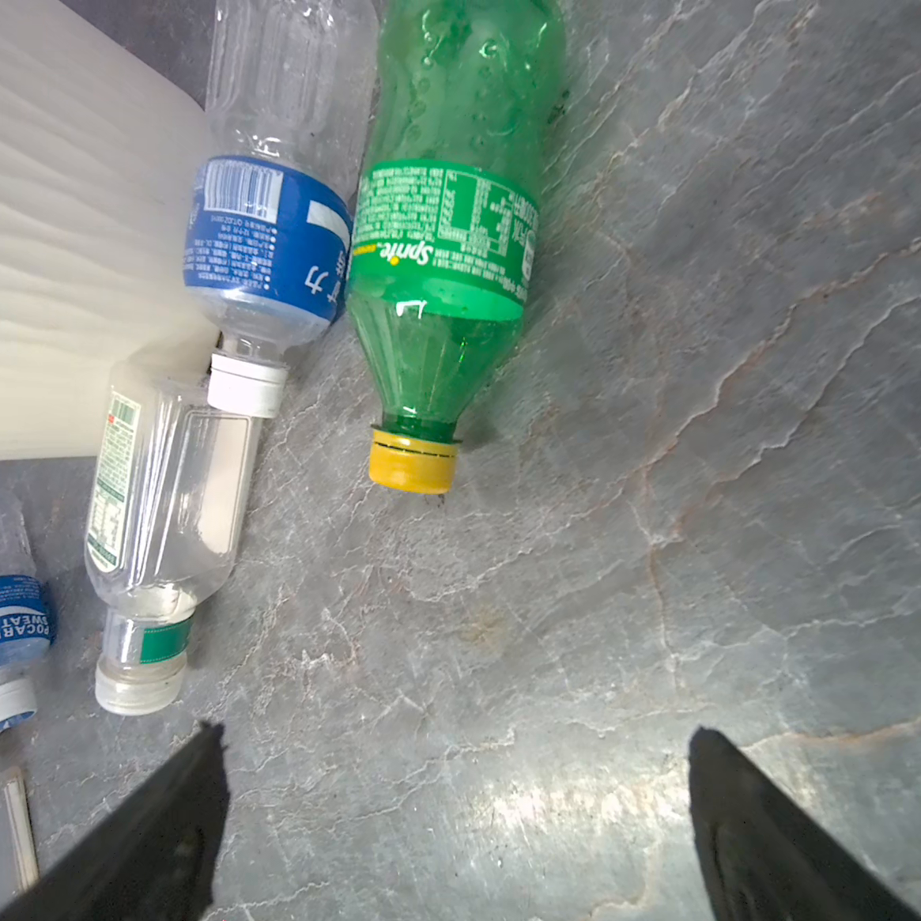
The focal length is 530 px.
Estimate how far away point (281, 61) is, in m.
0.198
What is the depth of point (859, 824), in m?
0.147
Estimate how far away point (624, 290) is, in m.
0.183
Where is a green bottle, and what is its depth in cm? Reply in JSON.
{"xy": [471, 57], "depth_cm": 15.8}
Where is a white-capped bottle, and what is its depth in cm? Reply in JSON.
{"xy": [175, 452], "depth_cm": 23.7}
